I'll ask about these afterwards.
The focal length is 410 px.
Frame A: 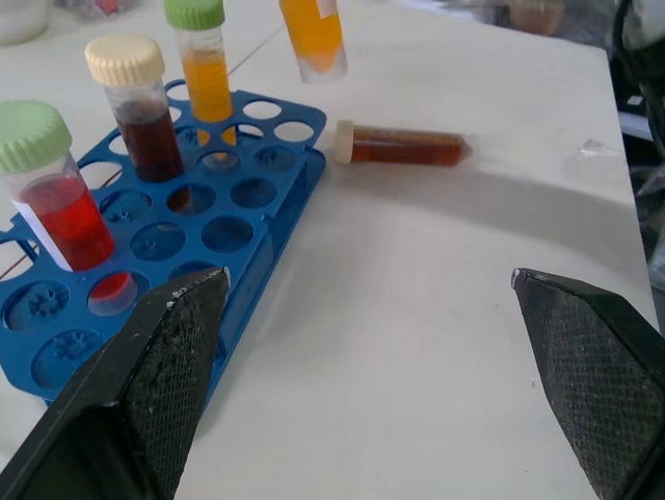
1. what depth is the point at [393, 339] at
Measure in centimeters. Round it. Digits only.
24
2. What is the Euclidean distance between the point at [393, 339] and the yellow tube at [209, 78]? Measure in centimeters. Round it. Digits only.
20
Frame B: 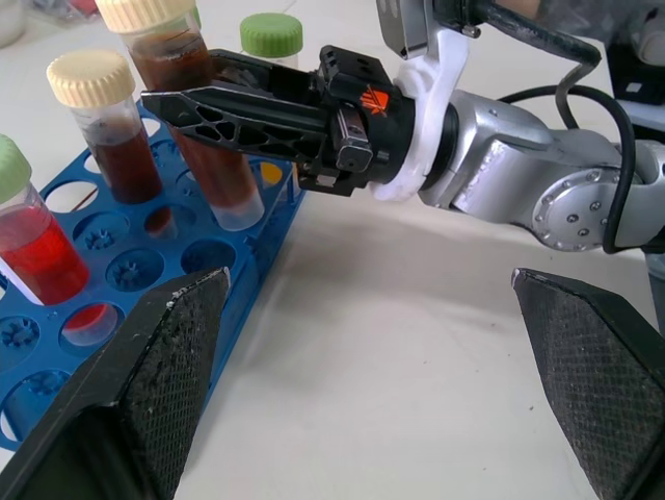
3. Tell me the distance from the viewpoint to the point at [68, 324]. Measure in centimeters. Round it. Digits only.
20
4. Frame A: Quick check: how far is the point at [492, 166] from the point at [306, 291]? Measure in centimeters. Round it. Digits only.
21
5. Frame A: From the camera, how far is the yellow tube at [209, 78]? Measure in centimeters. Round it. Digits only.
27
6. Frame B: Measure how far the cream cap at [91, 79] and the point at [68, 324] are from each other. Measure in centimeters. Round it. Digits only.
11
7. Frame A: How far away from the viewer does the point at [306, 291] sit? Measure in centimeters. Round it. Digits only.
26
